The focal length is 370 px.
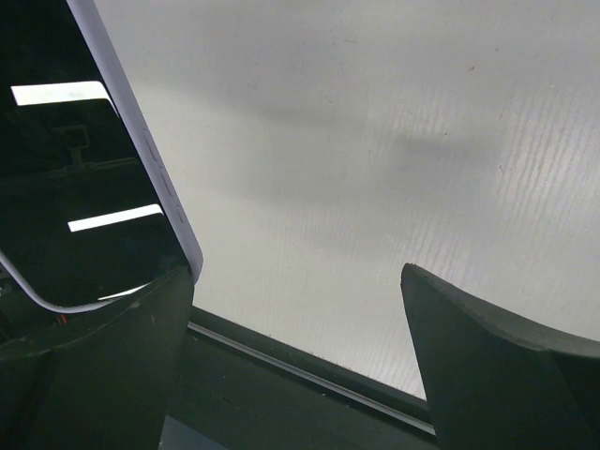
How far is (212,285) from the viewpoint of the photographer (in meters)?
0.37

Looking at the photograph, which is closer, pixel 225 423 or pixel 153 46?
pixel 153 46

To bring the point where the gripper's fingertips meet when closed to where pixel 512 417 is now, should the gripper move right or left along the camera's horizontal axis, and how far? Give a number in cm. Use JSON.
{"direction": "right", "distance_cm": 4.4}

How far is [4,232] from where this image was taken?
5.14 inches

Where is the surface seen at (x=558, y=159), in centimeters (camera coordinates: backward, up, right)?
(-22.4, 4.3, 15.9)

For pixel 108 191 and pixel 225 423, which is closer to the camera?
pixel 108 191

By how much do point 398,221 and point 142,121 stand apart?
20.2cm

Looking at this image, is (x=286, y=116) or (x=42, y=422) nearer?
(x=42, y=422)

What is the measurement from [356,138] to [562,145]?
130 millimetres

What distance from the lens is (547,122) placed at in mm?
221

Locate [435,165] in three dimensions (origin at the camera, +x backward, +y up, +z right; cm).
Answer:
(-25.4, 4.5, 9.4)

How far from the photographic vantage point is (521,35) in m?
0.22

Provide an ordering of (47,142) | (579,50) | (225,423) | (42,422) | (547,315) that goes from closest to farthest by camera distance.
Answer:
(42,422) < (47,142) < (579,50) < (547,315) < (225,423)

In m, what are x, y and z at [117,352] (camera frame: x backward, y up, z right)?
(-0.087, -0.029, -0.044)

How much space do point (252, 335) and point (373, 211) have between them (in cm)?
17.8

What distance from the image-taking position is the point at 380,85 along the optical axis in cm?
25.6

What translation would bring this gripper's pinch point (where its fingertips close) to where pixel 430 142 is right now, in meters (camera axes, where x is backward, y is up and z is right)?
(-0.102, 0.078, 0.091)

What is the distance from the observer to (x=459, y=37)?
22.9cm

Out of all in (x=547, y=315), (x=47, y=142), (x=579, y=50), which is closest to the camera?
(x=47, y=142)

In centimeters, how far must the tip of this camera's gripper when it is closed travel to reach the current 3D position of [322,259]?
16.1

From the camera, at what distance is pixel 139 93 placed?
0.34 m

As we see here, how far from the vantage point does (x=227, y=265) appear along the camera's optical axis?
0.35 meters

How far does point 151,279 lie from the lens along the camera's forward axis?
14.7 cm

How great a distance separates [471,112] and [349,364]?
225mm

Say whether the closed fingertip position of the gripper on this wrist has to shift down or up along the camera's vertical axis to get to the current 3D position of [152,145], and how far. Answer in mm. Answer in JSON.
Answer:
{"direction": "up", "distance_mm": 46}

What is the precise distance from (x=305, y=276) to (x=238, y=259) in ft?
0.23

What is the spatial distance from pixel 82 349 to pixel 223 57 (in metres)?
0.28
